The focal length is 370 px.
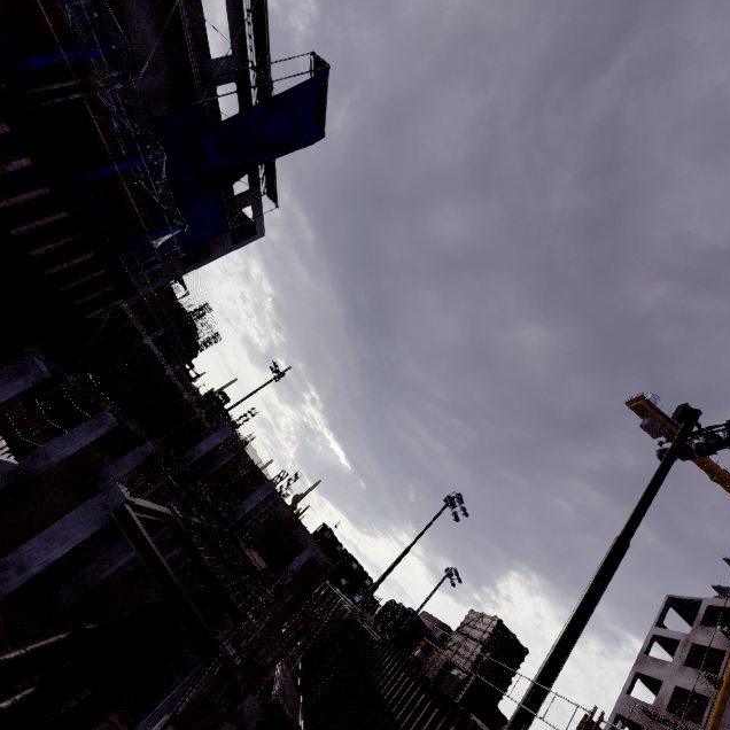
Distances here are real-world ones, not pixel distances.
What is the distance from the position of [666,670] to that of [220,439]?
139ft

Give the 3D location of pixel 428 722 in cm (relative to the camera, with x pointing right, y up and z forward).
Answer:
(146, -822, 847)

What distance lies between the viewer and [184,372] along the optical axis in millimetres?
31204

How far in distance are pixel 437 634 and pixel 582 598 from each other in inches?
629

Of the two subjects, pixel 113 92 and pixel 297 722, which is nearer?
pixel 297 722

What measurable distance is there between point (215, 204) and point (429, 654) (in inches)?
974

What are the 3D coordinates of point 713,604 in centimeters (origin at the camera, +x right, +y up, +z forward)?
(3147, -2162, 3316)

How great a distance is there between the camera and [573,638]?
844 centimetres

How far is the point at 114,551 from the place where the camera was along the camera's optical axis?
13.4m

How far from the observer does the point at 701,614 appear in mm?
33202

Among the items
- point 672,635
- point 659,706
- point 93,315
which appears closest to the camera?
point 93,315

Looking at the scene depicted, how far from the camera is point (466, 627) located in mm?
12668

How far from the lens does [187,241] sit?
903 inches

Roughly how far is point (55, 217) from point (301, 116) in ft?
64.1

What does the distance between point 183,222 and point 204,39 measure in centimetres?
1958

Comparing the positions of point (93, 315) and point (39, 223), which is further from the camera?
point (93, 315)

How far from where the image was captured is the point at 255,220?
2815cm

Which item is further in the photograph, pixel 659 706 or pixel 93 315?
pixel 659 706

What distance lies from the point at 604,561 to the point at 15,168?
14.5m

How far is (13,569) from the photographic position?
8.82m

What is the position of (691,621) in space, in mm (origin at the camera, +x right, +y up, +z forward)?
(32779, -25750, 36862)

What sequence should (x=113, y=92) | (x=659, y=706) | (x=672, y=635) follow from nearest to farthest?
1. (x=113, y=92)
2. (x=659, y=706)
3. (x=672, y=635)

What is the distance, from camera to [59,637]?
901cm
